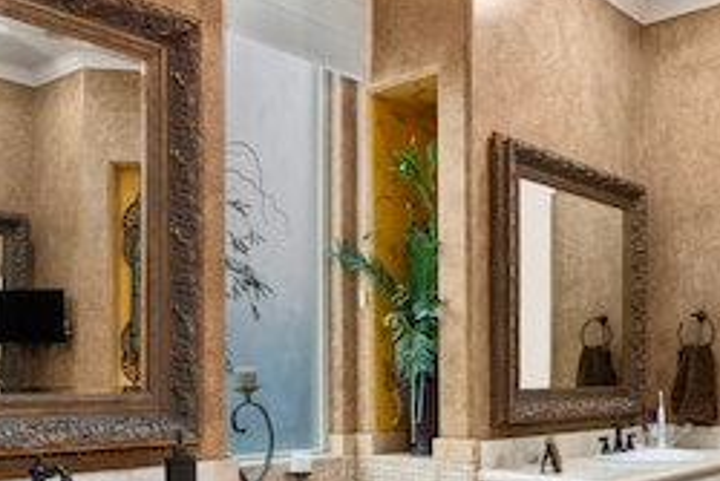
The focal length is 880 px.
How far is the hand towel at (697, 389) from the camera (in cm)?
378.5
